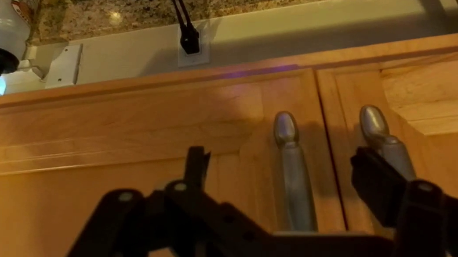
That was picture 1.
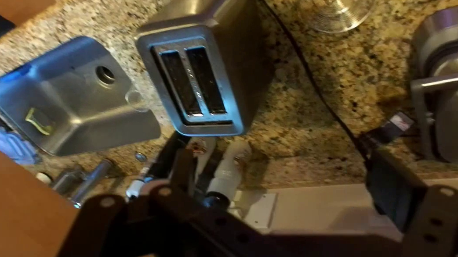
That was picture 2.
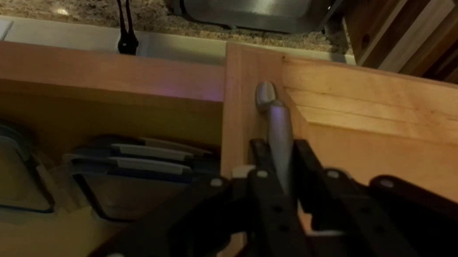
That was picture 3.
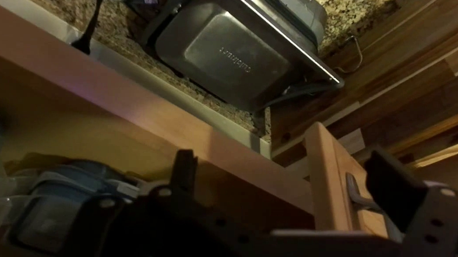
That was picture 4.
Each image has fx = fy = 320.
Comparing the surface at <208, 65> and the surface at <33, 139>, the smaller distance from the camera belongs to the surface at <33, 139>.
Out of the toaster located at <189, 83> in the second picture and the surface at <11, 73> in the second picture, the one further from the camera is the surface at <11, 73> in the second picture.
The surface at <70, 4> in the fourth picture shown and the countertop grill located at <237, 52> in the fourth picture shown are 14.7 in apart.
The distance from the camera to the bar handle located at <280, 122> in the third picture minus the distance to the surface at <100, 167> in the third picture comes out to -6.4 in.
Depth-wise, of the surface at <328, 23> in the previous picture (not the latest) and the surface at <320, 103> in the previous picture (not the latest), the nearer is the surface at <320, 103> in the previous picture (not the latest).
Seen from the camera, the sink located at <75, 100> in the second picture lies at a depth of 53.6 in.
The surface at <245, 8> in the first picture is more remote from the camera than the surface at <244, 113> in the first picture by 19.0 in.
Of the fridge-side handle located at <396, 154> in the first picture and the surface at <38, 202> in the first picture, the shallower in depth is the fridge-side handle located at <396, 154> in the first picture.
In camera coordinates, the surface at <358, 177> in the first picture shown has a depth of 6.3 in.
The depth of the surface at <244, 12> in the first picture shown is 28.2 in.
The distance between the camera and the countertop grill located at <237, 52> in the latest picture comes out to 24.7 in.
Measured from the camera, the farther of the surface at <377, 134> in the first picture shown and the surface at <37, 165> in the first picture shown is the surface at <37, 165> in the first picture shown.
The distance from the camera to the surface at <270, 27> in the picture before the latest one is 26.3 in.
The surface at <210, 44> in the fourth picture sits 24.5 in from the camera.
